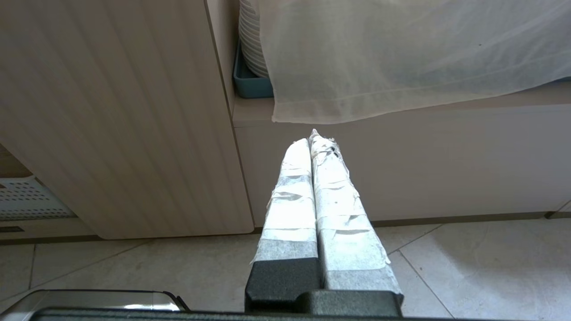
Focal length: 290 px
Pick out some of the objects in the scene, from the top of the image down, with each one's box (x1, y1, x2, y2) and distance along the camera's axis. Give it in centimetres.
beige cabinet door: [0, 0, 253, 239], 45.3 cm
sheer white cloth: [252, 0, 571, 124], 45.5 cm
blue plastic tray: [233, 40, 273, 99], 50.9 cm
white perforated basket: [0, 176, 76, 222], 66.8 cm

